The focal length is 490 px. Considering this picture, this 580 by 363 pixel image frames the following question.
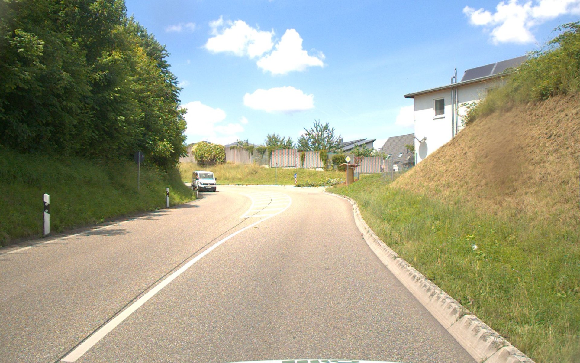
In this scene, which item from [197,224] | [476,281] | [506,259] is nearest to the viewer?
[476,281]

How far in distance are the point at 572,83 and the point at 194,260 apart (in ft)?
35.3

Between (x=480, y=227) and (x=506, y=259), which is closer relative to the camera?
(x=506, y=259)

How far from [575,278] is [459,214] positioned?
516 cm

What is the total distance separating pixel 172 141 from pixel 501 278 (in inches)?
1398

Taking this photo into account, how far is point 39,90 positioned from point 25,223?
5958 mm

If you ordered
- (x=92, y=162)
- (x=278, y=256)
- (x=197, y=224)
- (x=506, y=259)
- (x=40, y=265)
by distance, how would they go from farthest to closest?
(x=92, y=162) > (x=197, y=224) > (x=278, y=256) > (x=40, y=265) > (x=506, y=259)

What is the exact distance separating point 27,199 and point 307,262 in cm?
982

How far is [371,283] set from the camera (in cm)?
730

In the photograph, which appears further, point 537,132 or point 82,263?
point 537,132

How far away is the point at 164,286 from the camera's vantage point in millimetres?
6922

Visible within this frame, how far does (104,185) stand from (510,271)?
2008cm

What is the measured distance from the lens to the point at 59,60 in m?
16.7

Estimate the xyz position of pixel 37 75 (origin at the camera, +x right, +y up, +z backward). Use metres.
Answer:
(-9.32, 3.55, -17.69)

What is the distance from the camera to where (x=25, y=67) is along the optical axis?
1578cm

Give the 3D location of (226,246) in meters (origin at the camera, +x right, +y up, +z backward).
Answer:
(-1.57, -1.48, -11.17)

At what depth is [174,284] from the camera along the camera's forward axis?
7044 mm

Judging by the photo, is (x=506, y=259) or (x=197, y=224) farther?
(x=197, y=224)

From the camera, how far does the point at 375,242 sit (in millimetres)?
11809

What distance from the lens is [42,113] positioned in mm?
18188

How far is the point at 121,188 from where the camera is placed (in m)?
24.2

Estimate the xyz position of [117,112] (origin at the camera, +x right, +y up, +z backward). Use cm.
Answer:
(-876, 313, -2408)

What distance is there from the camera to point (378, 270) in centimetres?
837
